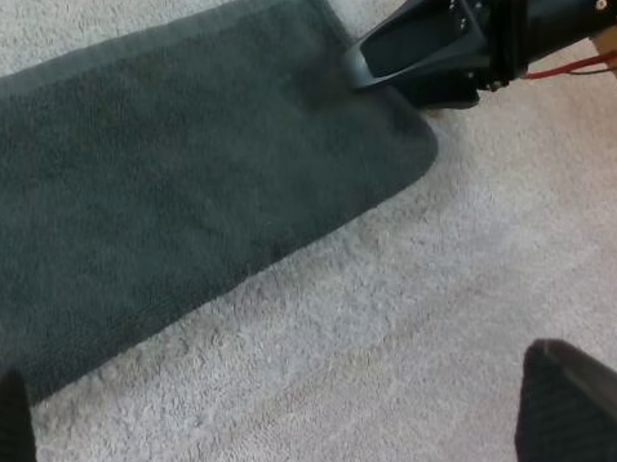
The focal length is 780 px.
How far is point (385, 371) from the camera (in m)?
0.408
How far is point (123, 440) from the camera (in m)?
0.334
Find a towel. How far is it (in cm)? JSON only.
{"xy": [131, 204], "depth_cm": 38.0}
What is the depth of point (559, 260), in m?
0.504
